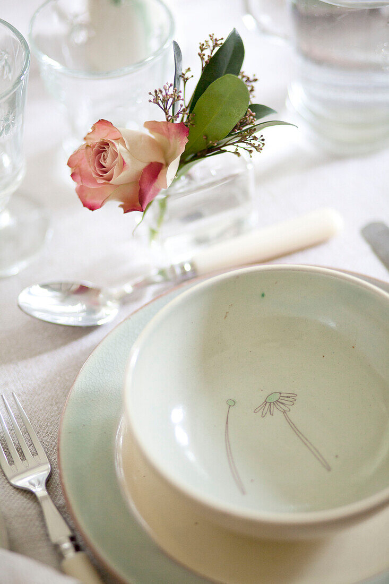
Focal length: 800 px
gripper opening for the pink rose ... 53 mm
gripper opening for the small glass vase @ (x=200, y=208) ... 49 mm
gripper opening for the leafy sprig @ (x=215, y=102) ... 66 mm
